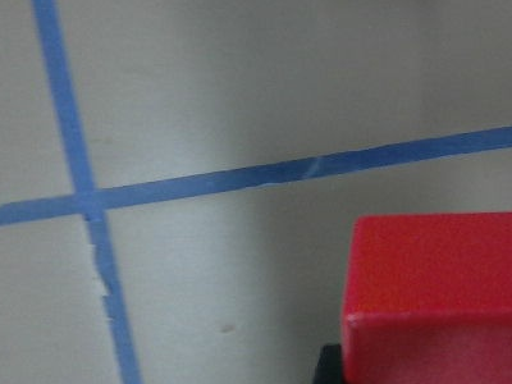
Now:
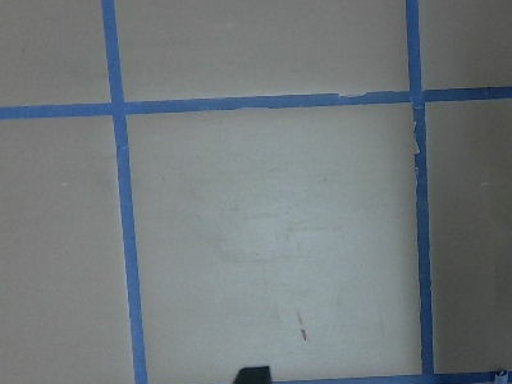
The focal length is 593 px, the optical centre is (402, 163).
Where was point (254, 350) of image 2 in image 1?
out of view
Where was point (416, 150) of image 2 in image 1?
[103, 291]
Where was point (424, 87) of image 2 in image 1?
[98, 185]
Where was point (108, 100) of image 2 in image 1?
out of view
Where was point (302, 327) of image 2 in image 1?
out of view
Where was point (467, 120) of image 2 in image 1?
[186, 232]
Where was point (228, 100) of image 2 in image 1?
out of view
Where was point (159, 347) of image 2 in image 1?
out of view
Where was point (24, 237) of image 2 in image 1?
out of view
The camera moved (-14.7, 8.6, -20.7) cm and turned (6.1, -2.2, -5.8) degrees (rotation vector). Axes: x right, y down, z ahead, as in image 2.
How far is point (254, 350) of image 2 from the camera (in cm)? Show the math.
In image 1: out of view, so can't triangulate
Depth by eye ≈ 49.7 cm
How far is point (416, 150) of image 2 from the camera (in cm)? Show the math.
In image 1: (103, 291)
Lens distortion: small
Corrected for the turn = (103, 291) rotated by (-6.1, 2.2, 5.8) degrees = (109, 325)
Shift in x = 109 - 416 = -307 px
Pixels from centre = 109 - 402 = -293 px
Depth = (focal length * move right - pixels from centre * move ahead) / shift = (593 * (-14.7) - (-293) * (-20.7)) / (-307) = (-8717.1 - 6065.1) / (-307) = -14782.2 / (-307) = 48.2 cm
